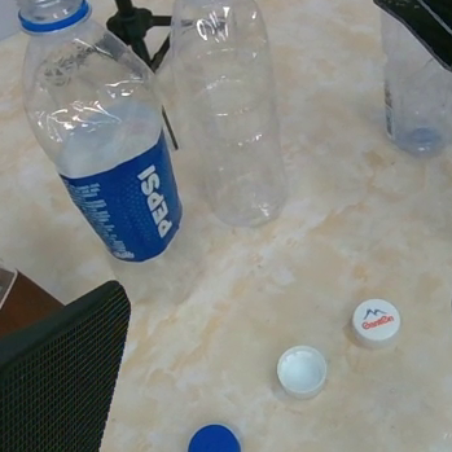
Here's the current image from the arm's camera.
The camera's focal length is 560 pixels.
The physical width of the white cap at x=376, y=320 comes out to 3.0 cm.
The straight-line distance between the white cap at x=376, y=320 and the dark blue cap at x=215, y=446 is 12.7 cm.
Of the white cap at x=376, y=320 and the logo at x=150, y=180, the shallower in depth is the logo.
